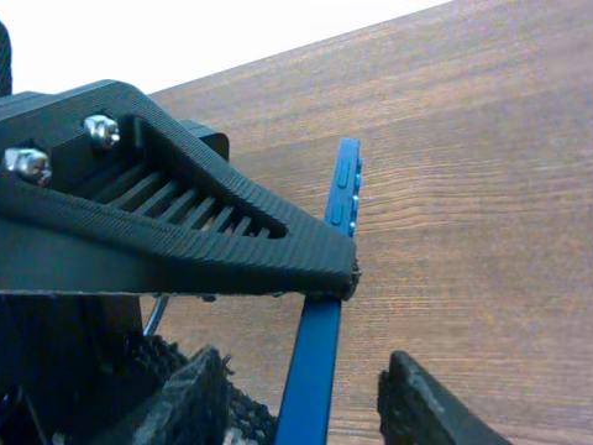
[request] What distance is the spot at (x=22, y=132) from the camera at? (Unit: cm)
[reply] 7.1 cm.
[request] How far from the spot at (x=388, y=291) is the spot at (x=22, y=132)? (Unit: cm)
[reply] 24.6 cm.
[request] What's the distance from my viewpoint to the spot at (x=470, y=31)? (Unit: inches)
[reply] 14.6 in.
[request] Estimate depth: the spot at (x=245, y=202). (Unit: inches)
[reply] 3.5 in.
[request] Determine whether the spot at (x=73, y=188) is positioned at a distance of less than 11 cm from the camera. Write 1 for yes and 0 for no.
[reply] 1
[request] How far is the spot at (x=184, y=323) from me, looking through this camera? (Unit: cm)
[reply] 34.1 cm.
